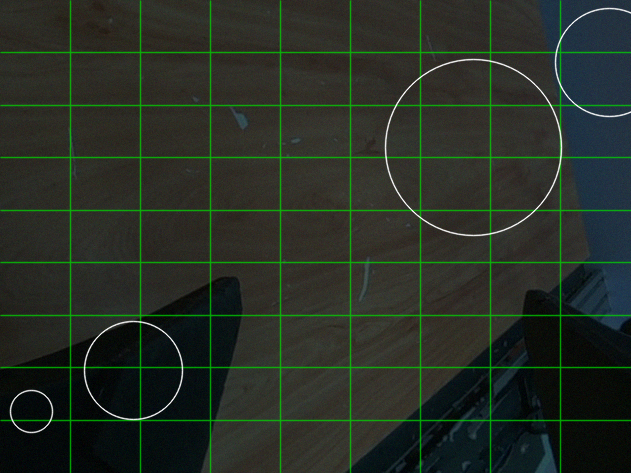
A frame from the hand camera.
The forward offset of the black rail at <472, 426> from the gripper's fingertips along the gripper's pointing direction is 64 mm.
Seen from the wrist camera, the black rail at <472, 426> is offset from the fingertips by 81 mm right.
